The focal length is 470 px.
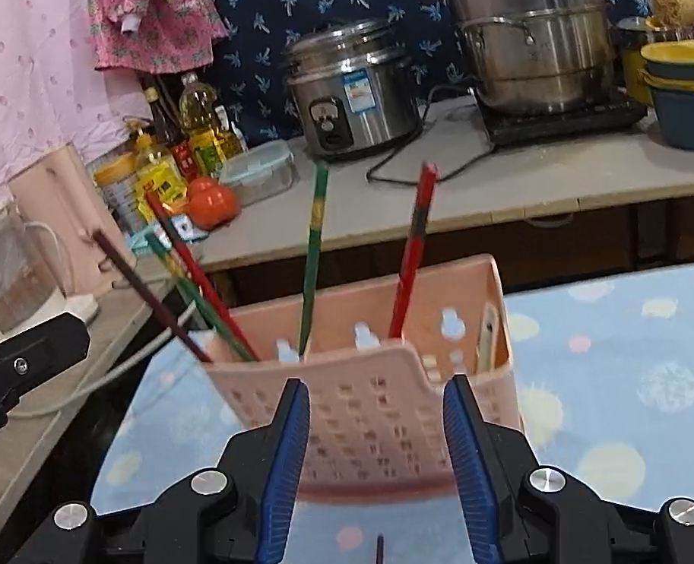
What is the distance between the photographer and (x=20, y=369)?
123mm

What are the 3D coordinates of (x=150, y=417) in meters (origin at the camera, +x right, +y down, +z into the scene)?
(-0.227, 0.155, 0.492)

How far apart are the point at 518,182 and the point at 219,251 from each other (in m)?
0.47

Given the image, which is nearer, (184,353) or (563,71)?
(184,353)

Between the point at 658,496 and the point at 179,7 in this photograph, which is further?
the point at 179,7

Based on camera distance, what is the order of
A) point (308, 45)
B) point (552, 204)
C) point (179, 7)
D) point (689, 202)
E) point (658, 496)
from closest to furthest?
point (658, 496) → point (552, 204) → point (689, 202) → point (308, 45) → point (179, 7)

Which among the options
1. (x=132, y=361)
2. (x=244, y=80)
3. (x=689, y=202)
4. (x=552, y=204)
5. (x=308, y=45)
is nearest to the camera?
(x=132, y=361)

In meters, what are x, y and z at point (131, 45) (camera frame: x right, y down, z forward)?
(-0.529, -0.563, 0.949)

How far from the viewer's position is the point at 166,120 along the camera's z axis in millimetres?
1024

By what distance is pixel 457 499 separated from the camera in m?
0.30

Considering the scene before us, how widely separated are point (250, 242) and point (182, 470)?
0.41 metres

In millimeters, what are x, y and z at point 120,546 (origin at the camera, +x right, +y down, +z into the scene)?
(-41, 47, 67)

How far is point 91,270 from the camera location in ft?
2.19

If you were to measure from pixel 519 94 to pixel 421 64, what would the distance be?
1.424ft

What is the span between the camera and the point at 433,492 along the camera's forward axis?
0.31m

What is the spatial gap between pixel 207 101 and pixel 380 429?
2.969ft

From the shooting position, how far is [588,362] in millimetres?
354

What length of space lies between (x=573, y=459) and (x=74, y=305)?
0.67 metres

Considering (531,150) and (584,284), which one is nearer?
(584,284)

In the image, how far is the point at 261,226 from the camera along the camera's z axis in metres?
0.78

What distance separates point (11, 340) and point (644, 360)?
41.4 centimetres

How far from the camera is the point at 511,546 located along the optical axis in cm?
6.5

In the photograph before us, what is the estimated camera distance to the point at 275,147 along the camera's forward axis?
3.099 ft
